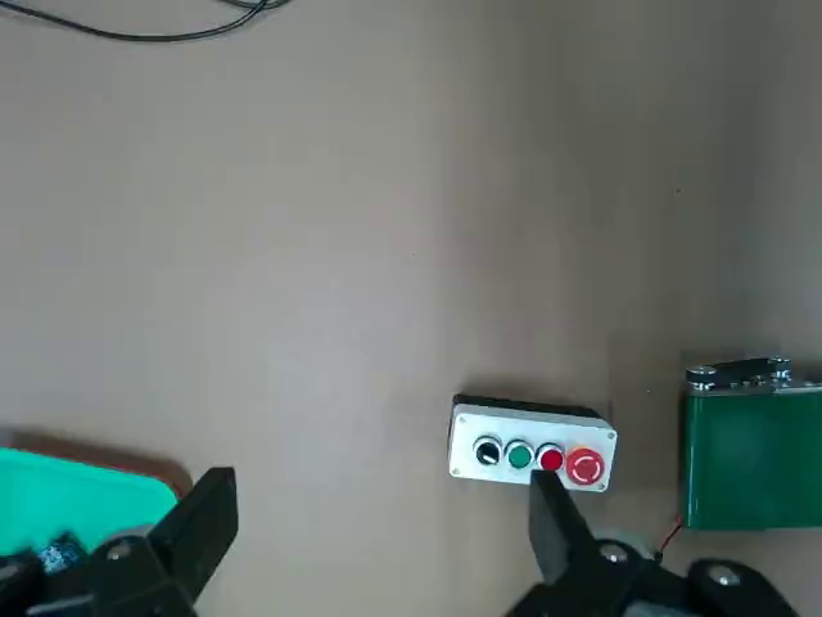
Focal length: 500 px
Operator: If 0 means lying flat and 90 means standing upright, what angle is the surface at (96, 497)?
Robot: 2°
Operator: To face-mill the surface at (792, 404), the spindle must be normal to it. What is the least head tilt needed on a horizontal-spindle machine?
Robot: 88°
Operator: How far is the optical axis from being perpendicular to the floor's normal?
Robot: 83°
